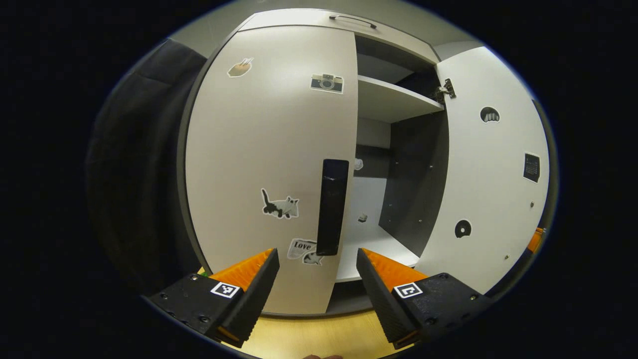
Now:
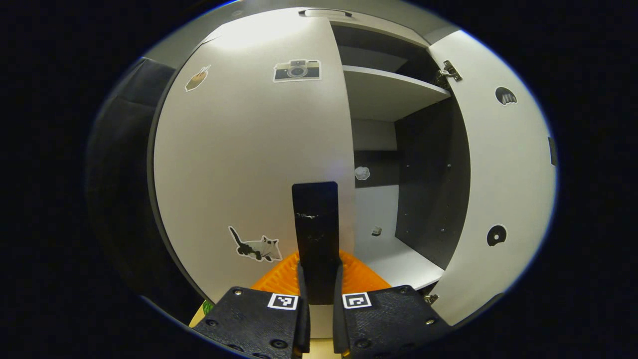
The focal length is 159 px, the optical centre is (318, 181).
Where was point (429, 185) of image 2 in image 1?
[413, 181]
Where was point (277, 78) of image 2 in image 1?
[312, 86]
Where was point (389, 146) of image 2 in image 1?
[383, 144]
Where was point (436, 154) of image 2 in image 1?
[422, 156]
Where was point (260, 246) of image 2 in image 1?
[281, 207]
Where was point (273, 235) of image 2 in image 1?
[294, 199]
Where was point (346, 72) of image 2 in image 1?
[359, 81]
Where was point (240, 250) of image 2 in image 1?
[263, 211]
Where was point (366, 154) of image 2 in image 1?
[362, 148]
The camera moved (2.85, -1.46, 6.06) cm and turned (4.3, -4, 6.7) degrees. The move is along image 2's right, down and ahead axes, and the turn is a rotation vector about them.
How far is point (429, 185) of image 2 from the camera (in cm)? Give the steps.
Match in image 1: (413, 181)
Lens distortion: too large to triangulate
Estimated depth ≈ 30.9 cm
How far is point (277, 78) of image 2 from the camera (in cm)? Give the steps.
Match in image 1: (312, 86)
Lens distortion: too large to triangulate
Estimated depth ≈ 12.3 cm
